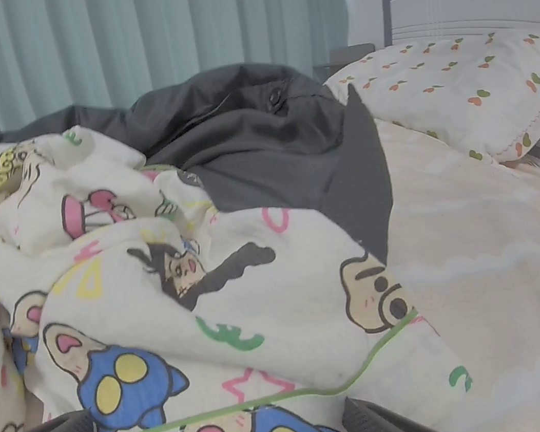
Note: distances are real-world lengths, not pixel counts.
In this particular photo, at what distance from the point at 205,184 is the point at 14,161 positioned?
0.434 feet

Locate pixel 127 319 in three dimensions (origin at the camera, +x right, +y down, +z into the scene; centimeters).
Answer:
(-4.4, 3.1, 7.0)

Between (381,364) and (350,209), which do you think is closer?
(381,364)

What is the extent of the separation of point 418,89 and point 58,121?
598mm

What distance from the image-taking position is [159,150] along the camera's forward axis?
212 mm

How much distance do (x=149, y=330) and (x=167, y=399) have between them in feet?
0.085

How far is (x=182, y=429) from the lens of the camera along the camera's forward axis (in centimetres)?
6.3

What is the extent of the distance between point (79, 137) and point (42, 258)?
0.358 feet

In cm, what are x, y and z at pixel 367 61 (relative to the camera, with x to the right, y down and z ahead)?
(30.5, -47.1, 77.6)

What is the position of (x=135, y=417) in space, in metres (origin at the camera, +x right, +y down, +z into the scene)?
(-0.043, 0.066, 0.064)

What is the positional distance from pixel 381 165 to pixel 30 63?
1.416 metres

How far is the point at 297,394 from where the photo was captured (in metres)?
0.078

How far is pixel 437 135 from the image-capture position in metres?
0.439

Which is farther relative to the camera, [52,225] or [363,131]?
[363,131]

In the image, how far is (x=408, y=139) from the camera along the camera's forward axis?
1.369ft

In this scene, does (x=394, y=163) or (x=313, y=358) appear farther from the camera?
(x=394, y=163)

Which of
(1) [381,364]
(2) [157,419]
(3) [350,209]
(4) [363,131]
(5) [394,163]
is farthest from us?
(5) [394,163]

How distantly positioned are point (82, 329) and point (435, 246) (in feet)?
0.639

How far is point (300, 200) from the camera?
128mm

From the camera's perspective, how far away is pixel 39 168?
0.368ft

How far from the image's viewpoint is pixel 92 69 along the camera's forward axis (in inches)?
36.80

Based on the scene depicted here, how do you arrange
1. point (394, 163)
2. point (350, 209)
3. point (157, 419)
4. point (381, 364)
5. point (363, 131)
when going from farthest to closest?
point (394, 163)
point (363, 131)
point (350, 209)
point (381, 364)
point (157, 419)

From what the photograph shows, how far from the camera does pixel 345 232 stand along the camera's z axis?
10.8 centimetres
